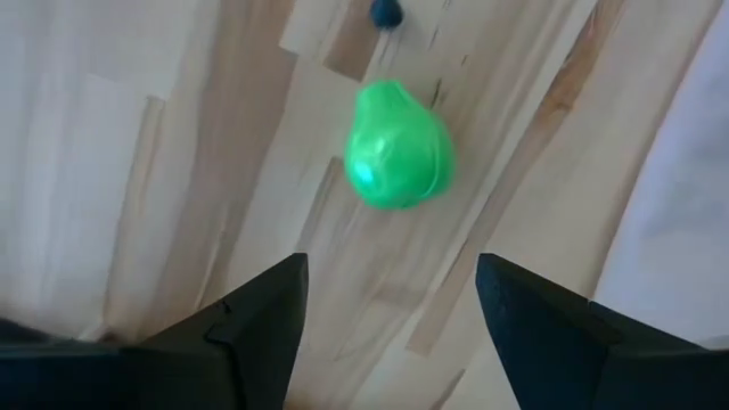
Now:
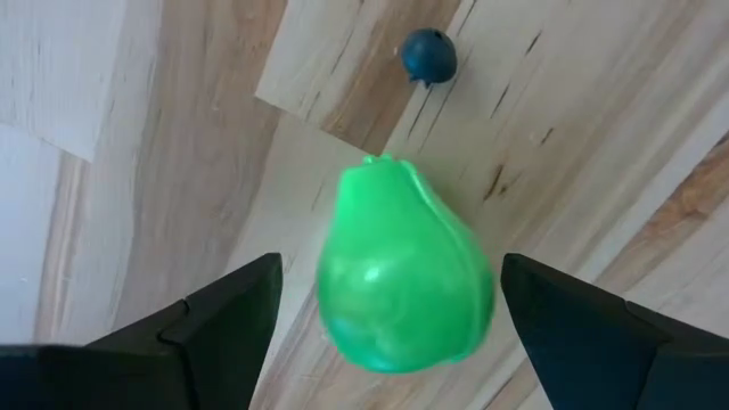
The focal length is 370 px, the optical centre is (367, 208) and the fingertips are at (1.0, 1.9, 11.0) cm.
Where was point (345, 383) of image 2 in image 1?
[352, 254]
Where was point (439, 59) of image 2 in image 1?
[392, 10]
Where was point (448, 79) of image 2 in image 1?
[399, 24]
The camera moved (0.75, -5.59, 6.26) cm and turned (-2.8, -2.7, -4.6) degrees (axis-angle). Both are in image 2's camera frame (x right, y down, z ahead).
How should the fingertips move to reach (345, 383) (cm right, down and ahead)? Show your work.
In image 1: (352, 254)
Lens distortion: small
With the camera's turn undone = (352, 254) rotated by (2.8, 2.7, 4.6) degrees = (367, 235)
Disparity in y = 235 - 383 = -148 px
Pixels from centre = 235 - 208 = 27 px
Depth = (focal length × move down - pixels from centre × move ahead) / disparity = (370 × (-5.59) - 27 × 6.26) / (-148) = (-2068.3 - 169.02) / (-148) = -2237.32 / (-148) = 15.1 cm
Right of the camera = (x - centre x) × depth / focal length = (345 - 367) × 15.1 / 370 = -0.9 cm
Down from the camera = (y - centre y) × depth / focal length = (383 - 208) × 15.1 / 370 = 7.1 cm
Offset = (right, down, depth) - fingertips = (-0.9, 7.1, 15.1) - (1.0, 1.9, 11.0) = (-1.9, 5.2, 4.1) cm
If I closed now, would that point be between the fingertips? no
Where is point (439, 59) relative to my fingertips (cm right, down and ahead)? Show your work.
In image 1: (392, 10)
Lens distortion: small
With the camera's turn undone = (392, 10) rotated by (2.8, 2.7, 4.6) degrees = (428, -12)
Disparity in y = -12 - 59 = -71 px
Pixels from centre = -12 - 208 = -220 px
Depth = (focal length × move down - pixels from centre × move ahead) / disparity = (370 × (-5.59) - (-220) × 6.26) / (-71) = (-2068.3 - (-1377.2)) / (-71) = -691.1 / (-71) = 9.7 cm
Right of the camera = (x - centre x) × depth / focal length = (439 - 367) × 9.7 / 370 = 1.9 cm
Down from the camera = (y - centre y) × depth / focal length = (59 - 208) × 9.7 / 370 = -3.9 cm
Offset = (right, down, depth) - fingertips = (1.9, -3.9, 9.7) - (1.0, 1.9, 11.0) = (0.9, -5.8, -1.3) cm
If I closed now, would that point be between the fingertips? no
